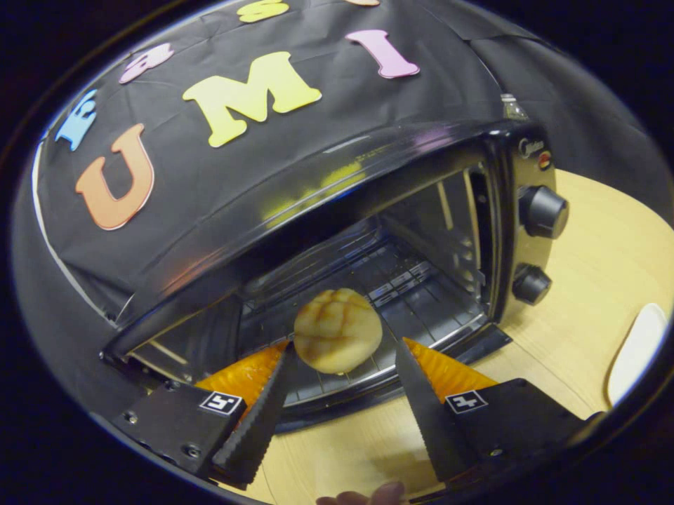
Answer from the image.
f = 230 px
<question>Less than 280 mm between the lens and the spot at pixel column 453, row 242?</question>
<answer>Yes.</answer>
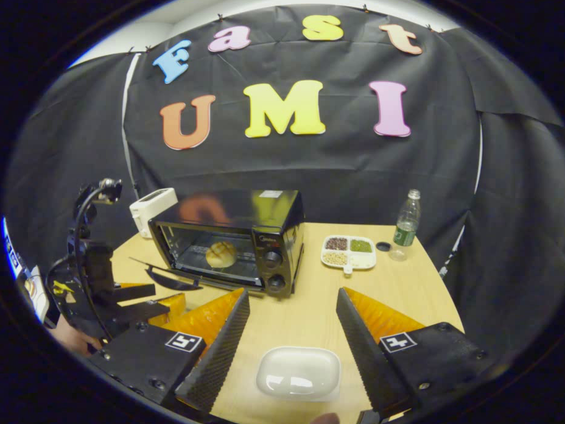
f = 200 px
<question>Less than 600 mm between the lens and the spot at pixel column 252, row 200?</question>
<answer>Yes.</answer>
